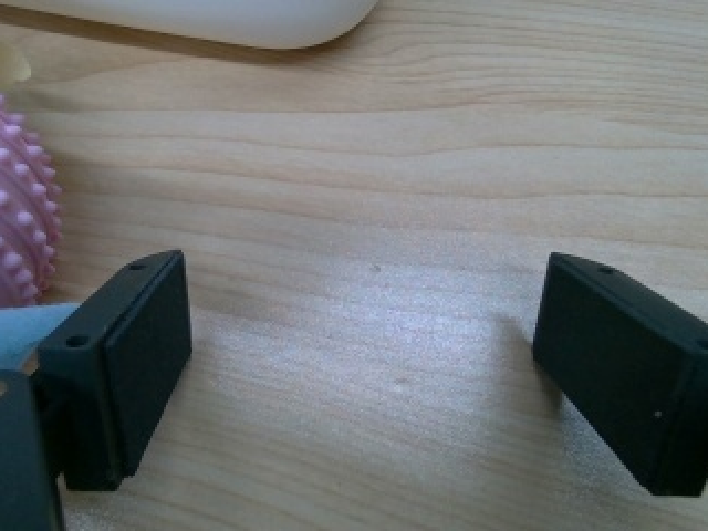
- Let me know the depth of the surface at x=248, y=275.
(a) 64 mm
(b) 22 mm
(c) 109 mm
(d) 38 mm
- c
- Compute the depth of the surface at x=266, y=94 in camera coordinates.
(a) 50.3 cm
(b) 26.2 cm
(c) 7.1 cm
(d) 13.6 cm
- d
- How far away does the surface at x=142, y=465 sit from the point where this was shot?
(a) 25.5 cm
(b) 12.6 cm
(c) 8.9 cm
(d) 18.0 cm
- c
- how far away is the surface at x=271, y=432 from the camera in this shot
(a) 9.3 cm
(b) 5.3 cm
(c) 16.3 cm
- a
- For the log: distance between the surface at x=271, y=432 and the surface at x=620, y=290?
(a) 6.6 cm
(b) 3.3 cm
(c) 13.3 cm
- a
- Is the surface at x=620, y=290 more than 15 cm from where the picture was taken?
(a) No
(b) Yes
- a
